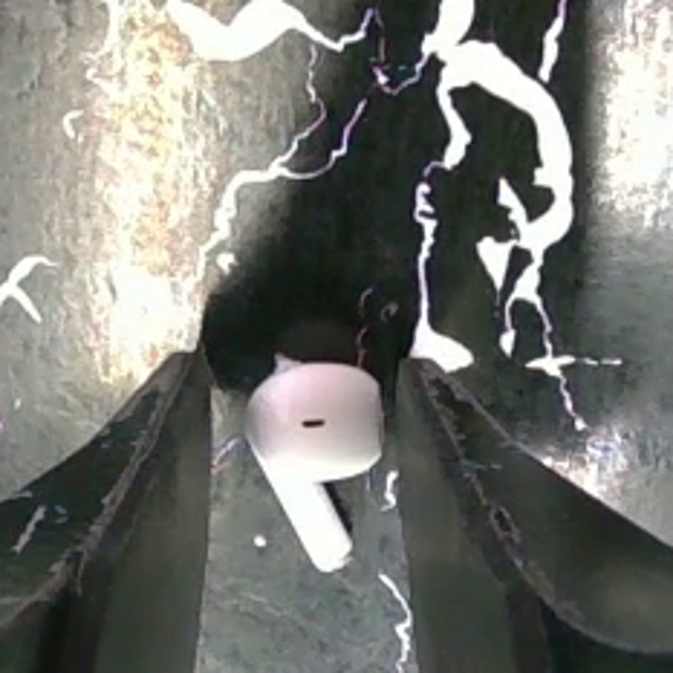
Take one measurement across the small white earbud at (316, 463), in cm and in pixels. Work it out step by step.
True span ≈ 1.5 cm
Edges: (261, 463), (374, 463)
Apparent span = 374 − 261 = 113 px
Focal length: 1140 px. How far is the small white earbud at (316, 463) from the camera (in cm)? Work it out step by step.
Depth = focal length × true span ÷ apparent span = 1140 × 1.5 ÷ 113 = 15.1 cm
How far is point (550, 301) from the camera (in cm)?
14.6
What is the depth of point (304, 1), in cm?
13.8
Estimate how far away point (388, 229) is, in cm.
14.6
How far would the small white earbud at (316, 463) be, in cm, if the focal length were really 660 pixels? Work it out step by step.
Depth = focal length × true span ÷ apparent span = 660 × 1.5 ÷ 113 = 8.8 cm
